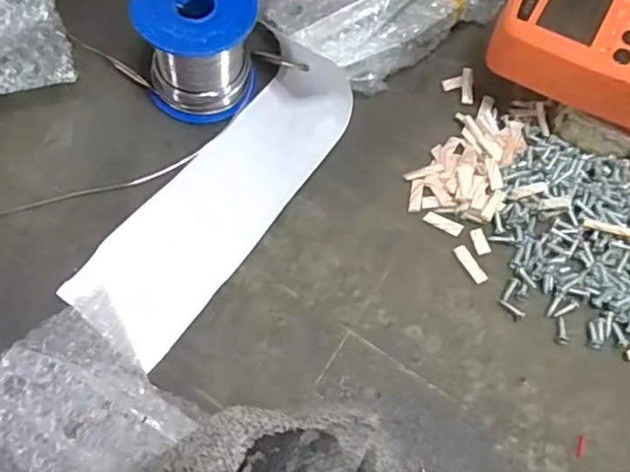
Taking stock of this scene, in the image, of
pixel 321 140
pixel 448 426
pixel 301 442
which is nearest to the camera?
pixel 301 442

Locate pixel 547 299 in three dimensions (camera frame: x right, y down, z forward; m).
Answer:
(0.119, 0.032, 0.308)

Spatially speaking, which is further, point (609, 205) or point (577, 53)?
point (609, 205)

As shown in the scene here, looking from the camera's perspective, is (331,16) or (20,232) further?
(331,16)

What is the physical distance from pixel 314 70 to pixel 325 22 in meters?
0.027

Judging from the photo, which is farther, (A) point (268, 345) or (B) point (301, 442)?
(A) point (268, 345)

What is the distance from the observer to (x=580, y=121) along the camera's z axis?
0.326 m

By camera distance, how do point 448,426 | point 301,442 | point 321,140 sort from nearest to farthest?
1. point 301,442
2. point 448,426
3. point 321,140

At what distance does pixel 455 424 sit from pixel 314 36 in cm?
21.8

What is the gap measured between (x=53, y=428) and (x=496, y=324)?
0.215 meters

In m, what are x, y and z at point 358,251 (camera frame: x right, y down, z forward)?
(0.022, 0.008, 0.311)

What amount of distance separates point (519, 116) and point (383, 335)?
0.157m

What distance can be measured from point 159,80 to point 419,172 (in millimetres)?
157

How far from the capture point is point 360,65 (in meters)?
0.339

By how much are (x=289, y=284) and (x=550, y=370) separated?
13.5 cm

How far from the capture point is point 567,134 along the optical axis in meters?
0.336

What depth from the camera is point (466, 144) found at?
33.8 centimetres

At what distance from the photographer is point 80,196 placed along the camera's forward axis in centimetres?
30.4

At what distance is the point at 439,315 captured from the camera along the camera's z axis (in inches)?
11.87

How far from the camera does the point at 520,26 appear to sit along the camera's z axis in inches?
11.79

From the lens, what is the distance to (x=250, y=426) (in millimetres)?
176

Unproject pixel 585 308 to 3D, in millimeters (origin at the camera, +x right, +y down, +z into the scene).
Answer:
(137, 37, 307)

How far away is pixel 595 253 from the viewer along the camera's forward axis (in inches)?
12.56
